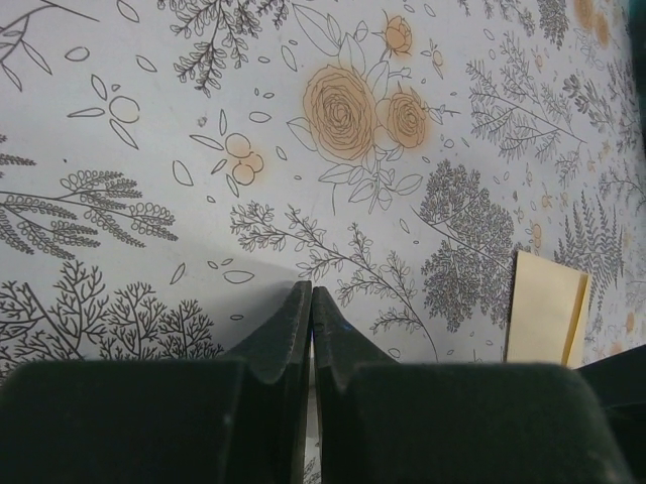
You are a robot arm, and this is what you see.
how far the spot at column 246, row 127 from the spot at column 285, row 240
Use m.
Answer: 0.043
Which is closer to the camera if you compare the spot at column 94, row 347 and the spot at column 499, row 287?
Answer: spot at column 94, row 347
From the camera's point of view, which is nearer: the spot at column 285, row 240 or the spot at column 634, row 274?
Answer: spot at column 285, row 240
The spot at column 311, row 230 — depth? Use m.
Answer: 0.155
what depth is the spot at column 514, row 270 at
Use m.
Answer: 0.249
